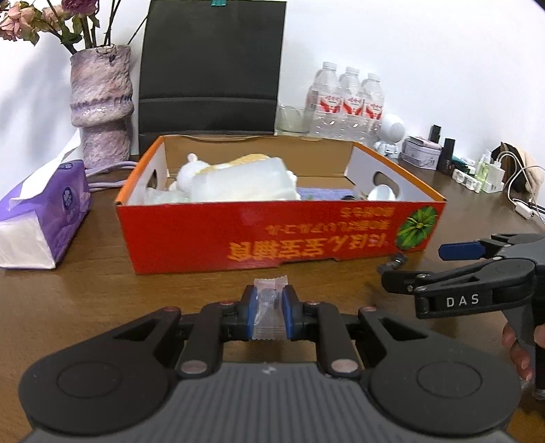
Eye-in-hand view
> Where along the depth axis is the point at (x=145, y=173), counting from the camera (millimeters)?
250
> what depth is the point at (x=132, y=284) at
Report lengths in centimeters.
19.3
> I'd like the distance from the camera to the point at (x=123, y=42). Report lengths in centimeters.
37.7
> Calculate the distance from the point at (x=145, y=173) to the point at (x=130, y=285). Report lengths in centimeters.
12.2
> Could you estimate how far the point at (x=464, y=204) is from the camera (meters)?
0.455
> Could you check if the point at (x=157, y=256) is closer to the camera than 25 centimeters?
Yes
